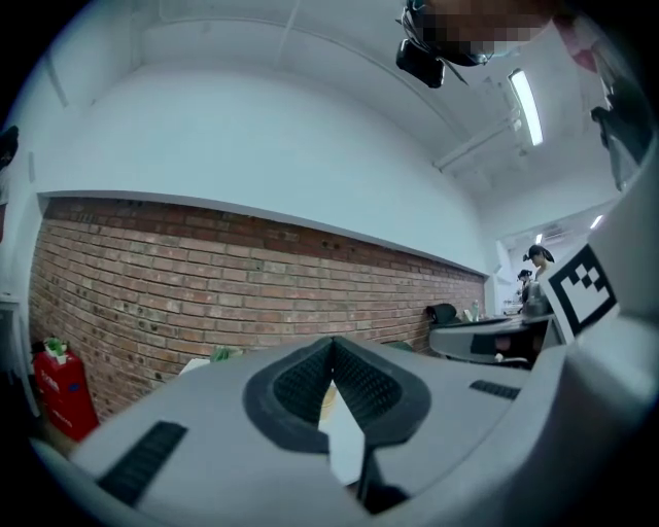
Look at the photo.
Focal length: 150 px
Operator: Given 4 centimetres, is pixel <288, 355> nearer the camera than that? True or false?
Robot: false
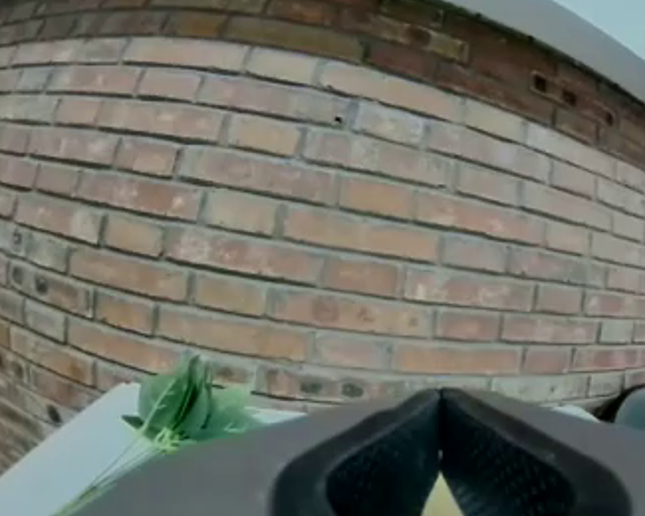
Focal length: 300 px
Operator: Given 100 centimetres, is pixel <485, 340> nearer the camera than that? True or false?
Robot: true
